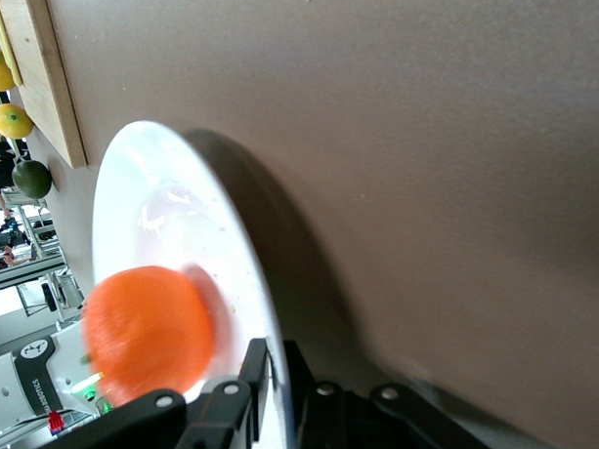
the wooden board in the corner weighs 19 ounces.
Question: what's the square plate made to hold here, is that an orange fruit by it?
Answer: there's an orange fruit by it, but the plate is round, not square.

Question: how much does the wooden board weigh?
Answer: the wooden board weighs 19 ounces.

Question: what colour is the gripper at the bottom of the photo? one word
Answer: black

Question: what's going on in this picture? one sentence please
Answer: a black gripper is at the rim of a white plate with an orange fruit by it, on a brownish surface with a wooden board, more fruit and part of a robot arm off to the left.

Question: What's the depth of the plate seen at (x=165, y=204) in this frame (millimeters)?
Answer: 219

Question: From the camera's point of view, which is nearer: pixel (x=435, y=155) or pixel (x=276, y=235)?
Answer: pixel (x=435, y=155)

